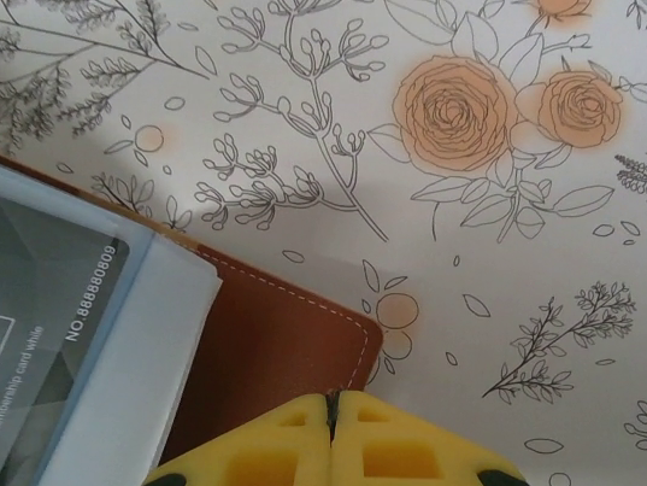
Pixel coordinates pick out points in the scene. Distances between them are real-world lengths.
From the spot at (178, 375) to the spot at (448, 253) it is 85 millimetres.
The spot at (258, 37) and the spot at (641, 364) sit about 157 millimetres from each other.
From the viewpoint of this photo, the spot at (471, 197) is 147 millimetres away.
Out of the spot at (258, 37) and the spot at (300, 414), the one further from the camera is the spot at (258, 37).
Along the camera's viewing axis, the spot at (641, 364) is 142 millimetres out.
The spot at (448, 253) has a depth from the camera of 145 millimetres.
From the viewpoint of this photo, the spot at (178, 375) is 121 millimetres away.
